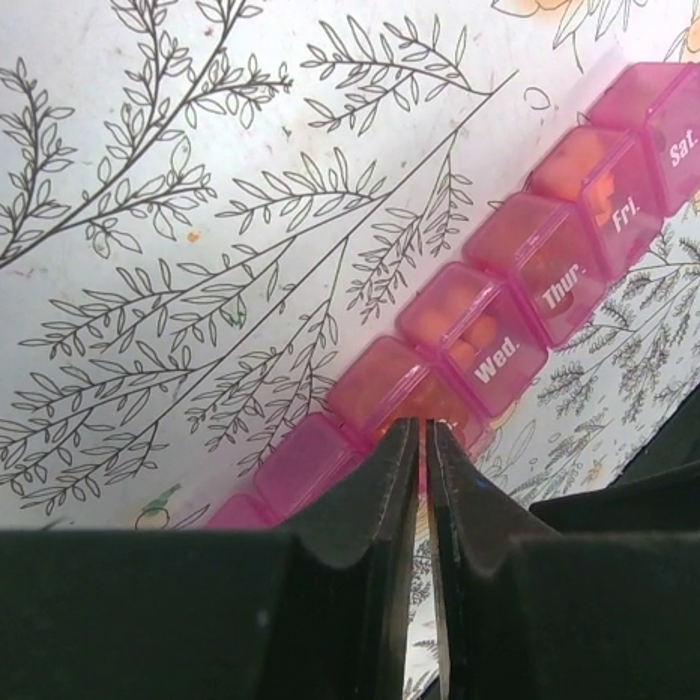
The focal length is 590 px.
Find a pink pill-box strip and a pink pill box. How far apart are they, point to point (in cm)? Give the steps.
Pink pill-box strip: at (546, 257), depth ≈ 15.6 cm
Pink pill box: at (464, 319), depth ≈ 15.1 cm
Gap across the image ≈ 2.7 cm
Depth gap = 15.6 - 15.1 = 0.5 cm
Straight-line distance = sqrt(gap across the image^2 + depth gap^2) = sqrt(2.7^2 + 0.5^2) = 2.7 cm
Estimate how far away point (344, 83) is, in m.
0.128
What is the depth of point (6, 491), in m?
0.120
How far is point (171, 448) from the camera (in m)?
0.139
